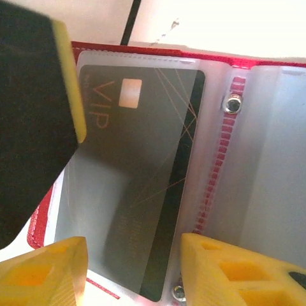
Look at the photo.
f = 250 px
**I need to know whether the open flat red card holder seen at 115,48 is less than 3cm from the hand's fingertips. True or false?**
false

